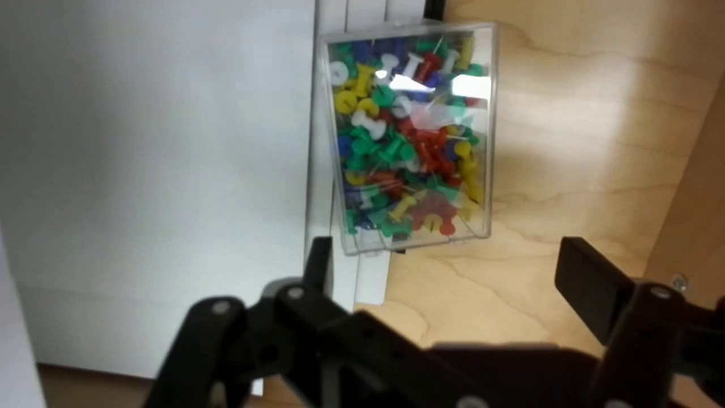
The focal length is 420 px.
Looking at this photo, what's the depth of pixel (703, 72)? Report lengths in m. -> Looks like 0.181 meters.
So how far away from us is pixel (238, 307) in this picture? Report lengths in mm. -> 108 millimeters.
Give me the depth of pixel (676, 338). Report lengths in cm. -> I'd say 9.0 centimeters.
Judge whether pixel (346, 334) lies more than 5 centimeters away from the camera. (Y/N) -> Y
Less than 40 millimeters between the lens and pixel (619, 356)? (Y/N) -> N
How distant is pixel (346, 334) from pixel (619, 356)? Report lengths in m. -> Around 0.056 meters, point to point.
